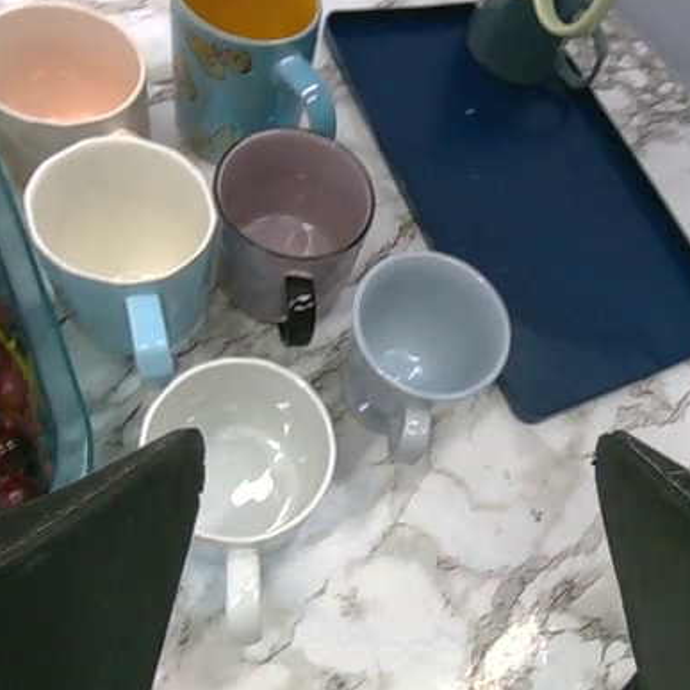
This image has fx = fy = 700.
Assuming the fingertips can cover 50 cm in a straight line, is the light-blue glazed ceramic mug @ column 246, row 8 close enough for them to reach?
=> Yep.
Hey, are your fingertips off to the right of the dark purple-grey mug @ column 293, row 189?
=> Yep.
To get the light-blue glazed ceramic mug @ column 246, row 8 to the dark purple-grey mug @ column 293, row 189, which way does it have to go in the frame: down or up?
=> Down.
